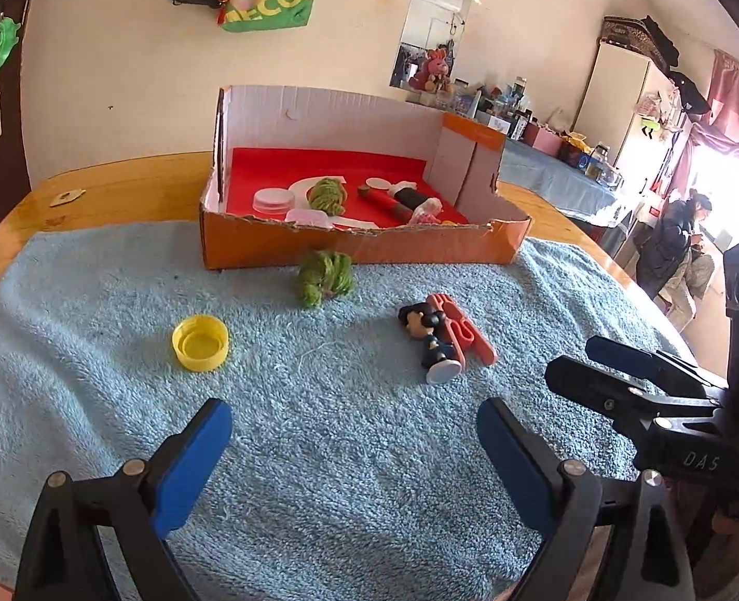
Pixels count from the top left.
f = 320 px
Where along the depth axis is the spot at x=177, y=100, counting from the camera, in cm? Close to 90.3 cm.
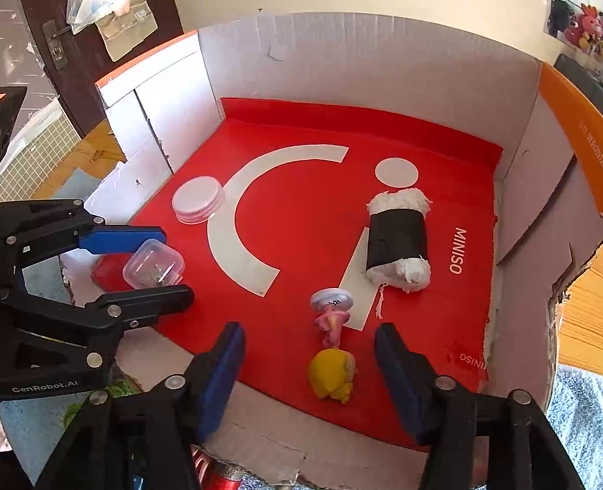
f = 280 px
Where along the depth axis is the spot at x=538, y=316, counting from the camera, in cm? Close to 8.3 cm.
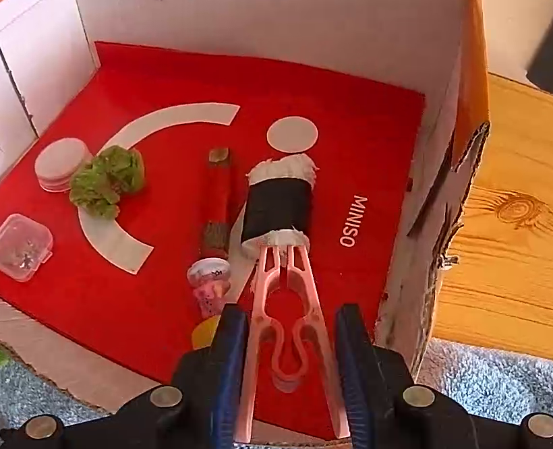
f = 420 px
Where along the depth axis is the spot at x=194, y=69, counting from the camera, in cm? Close to 28.5 cm.
